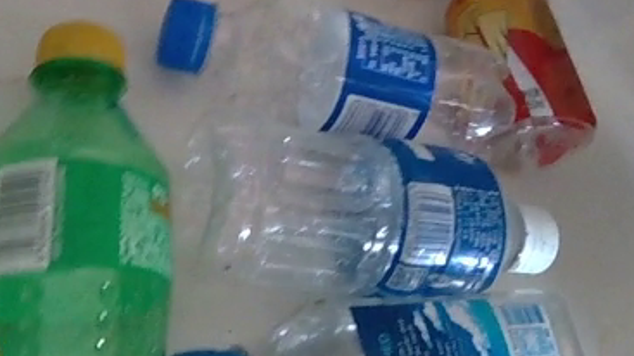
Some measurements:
### In image coordinates where x increases rightward, what sign, positive or negative, does the horizontal displacement from the green bottle at (66, 258) to the white-capped bottle at (284, 206) have?
positive

### Putting the white-capped bottle at (284, 206) and the green bottle at (66, 258) in a lunchbox without changing their sideways order in the image, on which side does the white-capped bottle at (284, 206) end up: right or left?
right

